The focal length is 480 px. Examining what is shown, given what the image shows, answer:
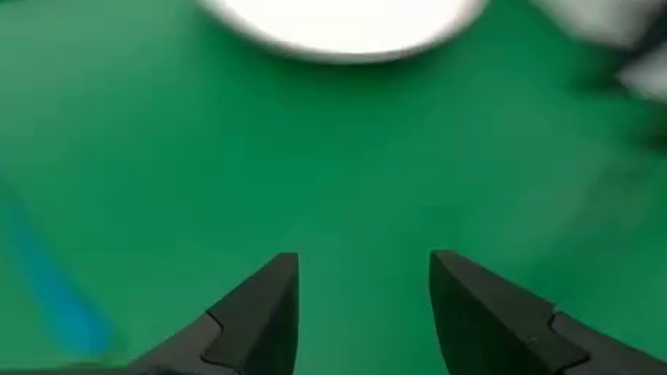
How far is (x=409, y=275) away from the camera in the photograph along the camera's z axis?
0.23m

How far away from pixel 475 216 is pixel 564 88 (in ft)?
0.42

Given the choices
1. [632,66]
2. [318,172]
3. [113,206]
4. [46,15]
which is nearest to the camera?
[632,66]

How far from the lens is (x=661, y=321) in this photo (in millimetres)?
243

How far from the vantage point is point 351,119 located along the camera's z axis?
281 millimetres

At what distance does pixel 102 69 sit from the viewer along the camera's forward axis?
0.27 metres

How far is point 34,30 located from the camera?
28.2cm

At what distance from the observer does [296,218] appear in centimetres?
24.3

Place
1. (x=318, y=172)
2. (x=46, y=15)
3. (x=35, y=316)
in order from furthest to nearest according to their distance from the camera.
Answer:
(x=46, y=15), (x=318, y=172), (x=35, y=316)

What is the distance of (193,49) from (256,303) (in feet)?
0.82

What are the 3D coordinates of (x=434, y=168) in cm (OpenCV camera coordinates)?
(5.7, -1.1, 27.2)

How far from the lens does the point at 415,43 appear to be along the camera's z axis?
284mm

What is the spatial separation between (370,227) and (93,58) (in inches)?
7.52

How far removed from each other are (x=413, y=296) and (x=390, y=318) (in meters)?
0.02

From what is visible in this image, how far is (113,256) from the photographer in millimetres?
218

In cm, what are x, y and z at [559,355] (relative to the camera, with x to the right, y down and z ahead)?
(2.9, 2.2, 6.2)

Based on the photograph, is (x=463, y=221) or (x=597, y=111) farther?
(x=597, y=111)

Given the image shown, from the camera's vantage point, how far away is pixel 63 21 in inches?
11.39

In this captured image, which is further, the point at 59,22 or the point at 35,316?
the point at 59,22

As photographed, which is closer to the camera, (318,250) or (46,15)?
(318,250)

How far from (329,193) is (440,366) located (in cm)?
10.0

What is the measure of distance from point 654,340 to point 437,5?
0.23 m

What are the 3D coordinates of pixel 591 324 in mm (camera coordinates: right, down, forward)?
(127, 68, 237)
